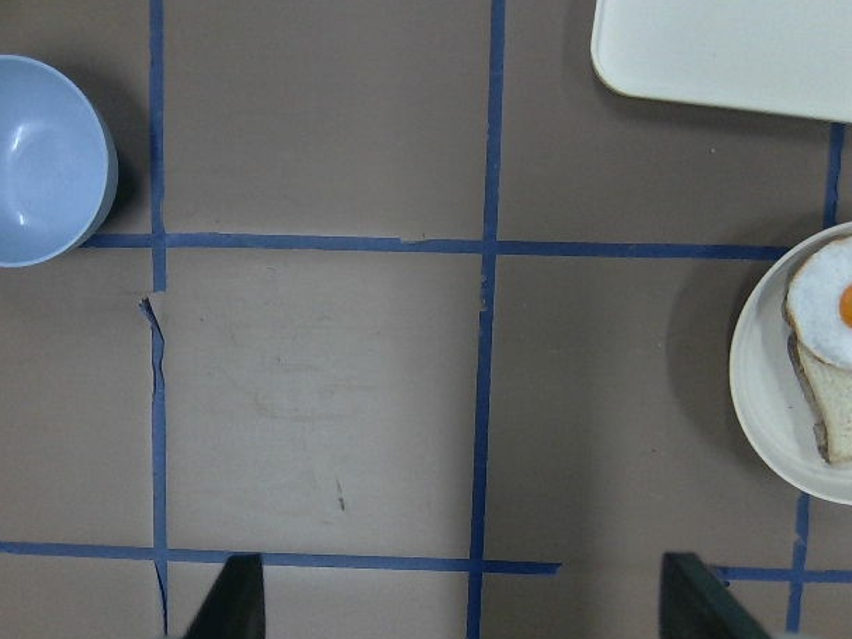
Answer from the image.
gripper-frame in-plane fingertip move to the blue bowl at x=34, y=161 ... Left by 27.9 cm, then up by 14.6 cm.
